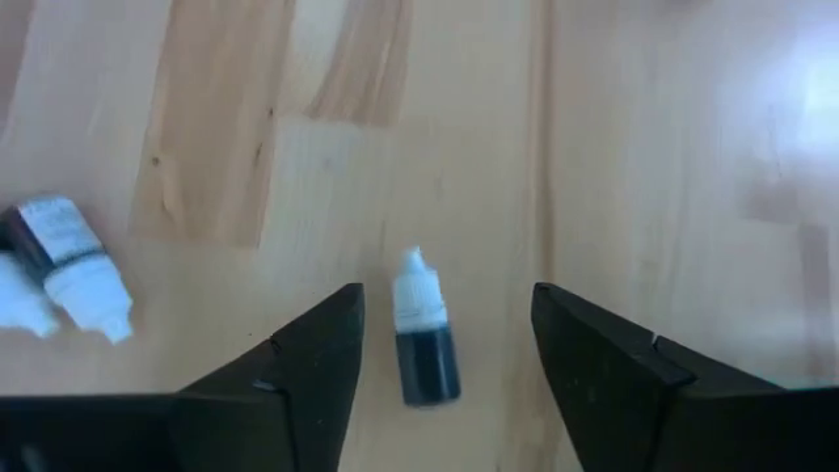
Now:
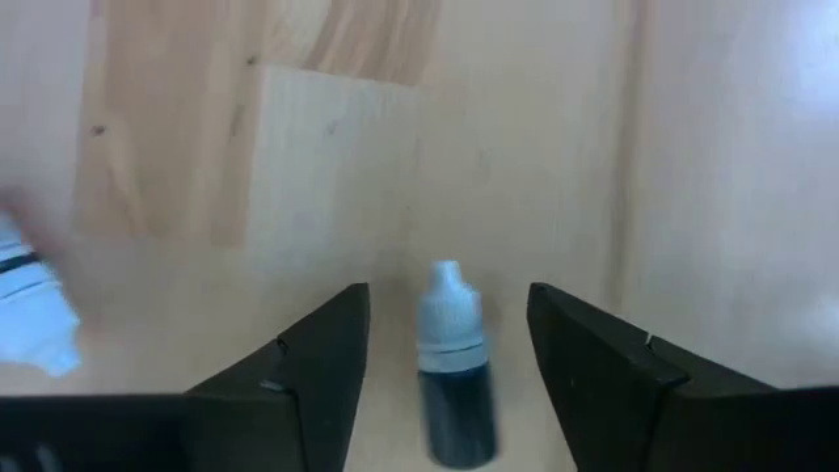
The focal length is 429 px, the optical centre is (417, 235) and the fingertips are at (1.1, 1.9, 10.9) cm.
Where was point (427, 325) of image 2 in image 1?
[400, 298]
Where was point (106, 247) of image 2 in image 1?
[155, 247]
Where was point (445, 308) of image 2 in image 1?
[413, 285]
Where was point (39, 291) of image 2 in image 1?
[106, 274]
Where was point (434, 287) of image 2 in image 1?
[405, 270]
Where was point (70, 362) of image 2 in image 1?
[126, 334]
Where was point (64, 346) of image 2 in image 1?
[122, 319]
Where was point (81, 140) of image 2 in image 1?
[142, 169]
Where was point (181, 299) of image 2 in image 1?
[211, 288]
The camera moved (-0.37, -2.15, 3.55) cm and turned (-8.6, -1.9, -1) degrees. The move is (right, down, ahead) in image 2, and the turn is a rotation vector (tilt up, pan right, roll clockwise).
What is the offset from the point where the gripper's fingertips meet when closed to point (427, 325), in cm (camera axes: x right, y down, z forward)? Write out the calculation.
Match in image 1: (400, 298)
Lens distortion: small
Without the rotation = (400, 298) rotated by (8.6, 1.9, 1) degrees = (414, 233)
Parallax in y = 233 - 325 = -92 px
Pixels from centre = 233 - 235 = -2 px
Depth = (focal length * move down - pixels from centre * move ahead) / parallax = (429 * (-2.15) - (-2) * 3.55) / (-92) = (-922.35 - (-7.1)) / (-92) = -915.25 / (-92) = 9.9 cm
Right of the camera = (x - centre x) * depth / focal length = (427 - 417) * 9.9 / 429 = 0.2 cm
Down from the camera = (y - centre y) * depth / focal length = (325 - 235) * 9.9 / 429 = 2.1 cm
Offset = (right, down, depth) - fingertips = (0.2, 2.1, 9.9) - (1.1, 1.9, 10.9) = (-0.9, 0.2, -1.0) cm
Between the fingers? yes
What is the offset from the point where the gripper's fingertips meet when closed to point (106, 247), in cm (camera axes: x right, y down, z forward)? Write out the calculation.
Match in image 1: (155, 247)
Lens distortion: small
Without the rotation = (155, 247) rotated by (8.6, 1.9, 1) degrees = (173, 178)
Parallax in y = 178 - 247 = -69 px
Pixels from centre = 178 - 235 = -57 px
Depth = (focal length * move down - pixels from centre * move ahead) / parallax = (429 * (-2.15) - (-57) * 3.55) / (-69) = (-922.35 - (-202.35)) / (-69) = -720 / (-69) = 10.4 cm
Right of the camera ~ -7.7 cm
Down from the camera ~ 0.3 cm
Offset = (right, down, depth) - fingertips = (-7.7, 0.3, 10.4) - (1.1, 1.9, 10.9) = (-8.8, -1.6, -0.5) cm
Between the fingers? no
